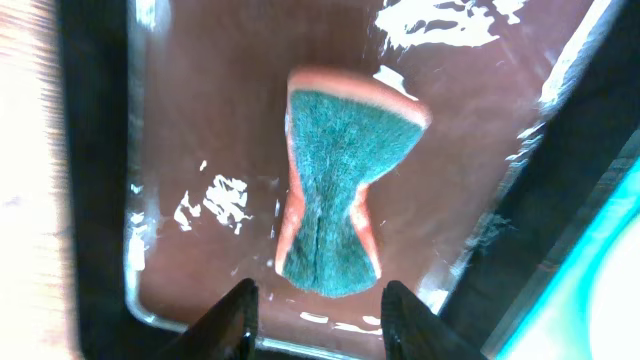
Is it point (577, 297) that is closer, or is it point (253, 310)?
point (253, 310)

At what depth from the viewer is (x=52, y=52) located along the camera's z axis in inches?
5.38

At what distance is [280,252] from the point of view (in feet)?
0.494

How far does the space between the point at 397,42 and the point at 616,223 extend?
14.0 cm

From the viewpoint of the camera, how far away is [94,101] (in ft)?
0.389

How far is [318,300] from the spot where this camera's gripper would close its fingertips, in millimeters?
96

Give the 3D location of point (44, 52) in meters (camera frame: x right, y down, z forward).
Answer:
(-0.118, -0.054, 0.137)

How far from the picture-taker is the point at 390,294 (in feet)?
0.284

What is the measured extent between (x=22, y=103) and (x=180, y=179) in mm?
77

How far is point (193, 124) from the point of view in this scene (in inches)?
5.69

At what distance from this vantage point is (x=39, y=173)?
16.1cm

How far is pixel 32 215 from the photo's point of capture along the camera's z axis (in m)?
0.172

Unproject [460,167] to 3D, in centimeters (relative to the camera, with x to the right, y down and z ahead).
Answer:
(6.4, -0.6, 14.8)

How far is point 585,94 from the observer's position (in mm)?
125

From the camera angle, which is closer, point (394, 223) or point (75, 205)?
point (75, 205)

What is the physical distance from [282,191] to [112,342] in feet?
0.411

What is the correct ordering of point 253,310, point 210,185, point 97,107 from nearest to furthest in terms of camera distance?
point 253,310 < point 97,107 < point 210,185

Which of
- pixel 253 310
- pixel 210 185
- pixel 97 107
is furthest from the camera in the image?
pixel 210 185

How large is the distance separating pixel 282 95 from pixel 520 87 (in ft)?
0.323

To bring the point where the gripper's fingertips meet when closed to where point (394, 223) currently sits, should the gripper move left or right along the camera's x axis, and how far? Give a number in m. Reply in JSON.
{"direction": "right", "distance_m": 0.038}

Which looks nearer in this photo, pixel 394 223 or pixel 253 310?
pixel 253 310

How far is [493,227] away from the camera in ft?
0.518

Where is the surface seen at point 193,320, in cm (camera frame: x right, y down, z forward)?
(-7.7, 8.5, 19.5)

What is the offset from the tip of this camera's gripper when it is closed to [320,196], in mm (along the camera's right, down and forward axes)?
(1, -27, 34)

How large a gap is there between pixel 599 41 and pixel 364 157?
0.101m

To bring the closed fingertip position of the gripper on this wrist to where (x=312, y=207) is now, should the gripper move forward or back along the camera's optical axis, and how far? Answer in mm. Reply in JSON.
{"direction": "forward", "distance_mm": 38}

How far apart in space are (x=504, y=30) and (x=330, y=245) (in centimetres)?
10.9
